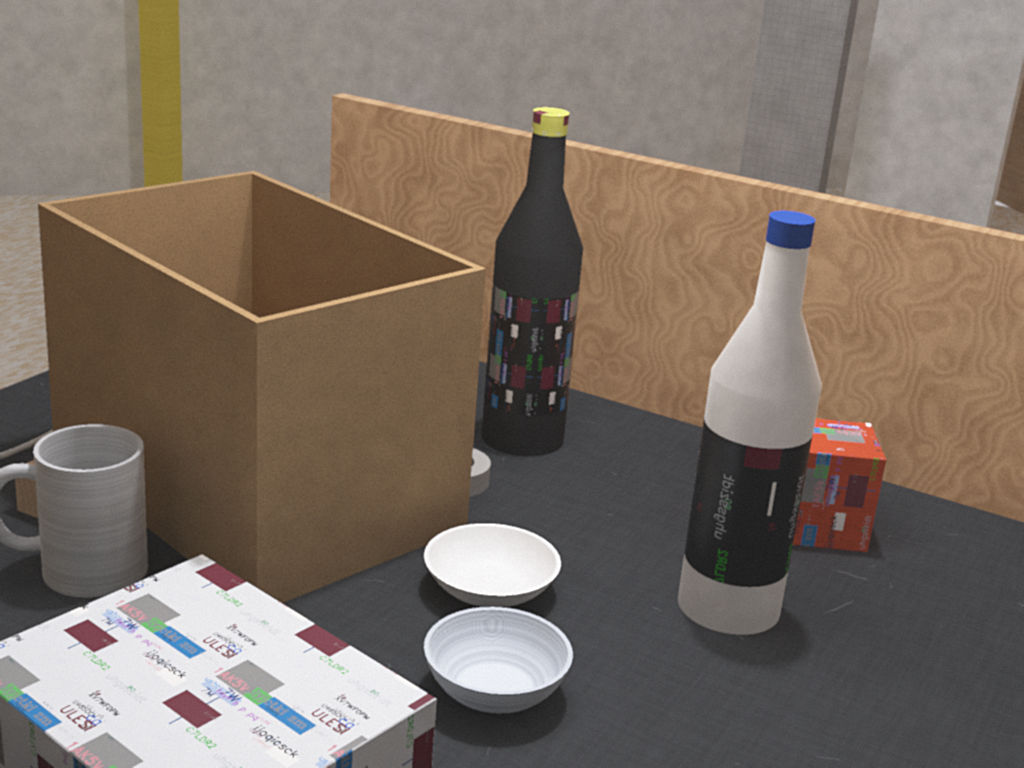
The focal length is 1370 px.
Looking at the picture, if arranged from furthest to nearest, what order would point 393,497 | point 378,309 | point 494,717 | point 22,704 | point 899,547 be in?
point 899,547, point 393,497, point 378,309, point 494,717, point 22,704

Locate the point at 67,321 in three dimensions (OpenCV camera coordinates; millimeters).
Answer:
(-350, -49, 1080)

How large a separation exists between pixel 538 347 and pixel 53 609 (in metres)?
0.452

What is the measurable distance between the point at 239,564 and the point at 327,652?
16.1 centimetres

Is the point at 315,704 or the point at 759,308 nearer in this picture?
the point at 315,704

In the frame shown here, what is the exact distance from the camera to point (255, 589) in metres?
0.891

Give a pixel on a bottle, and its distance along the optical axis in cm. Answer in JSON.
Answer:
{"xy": [534, 304], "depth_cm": 116.4}

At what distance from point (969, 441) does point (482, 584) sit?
1.953ft

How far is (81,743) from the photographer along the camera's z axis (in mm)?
741

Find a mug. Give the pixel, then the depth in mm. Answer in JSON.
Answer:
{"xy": [86, 509], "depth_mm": 940}

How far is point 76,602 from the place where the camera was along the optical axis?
3.155 feet

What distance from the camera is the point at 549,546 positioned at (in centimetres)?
102.8

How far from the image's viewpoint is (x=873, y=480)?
1084 mm

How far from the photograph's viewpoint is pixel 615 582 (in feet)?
3.412

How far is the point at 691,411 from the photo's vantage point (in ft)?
4.946

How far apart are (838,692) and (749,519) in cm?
13.1

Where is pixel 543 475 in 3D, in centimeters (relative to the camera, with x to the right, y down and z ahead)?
(2.7, 8.0, 119.1)

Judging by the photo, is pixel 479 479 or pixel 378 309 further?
pixel 479 479

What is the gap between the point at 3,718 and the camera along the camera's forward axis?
2.555ft
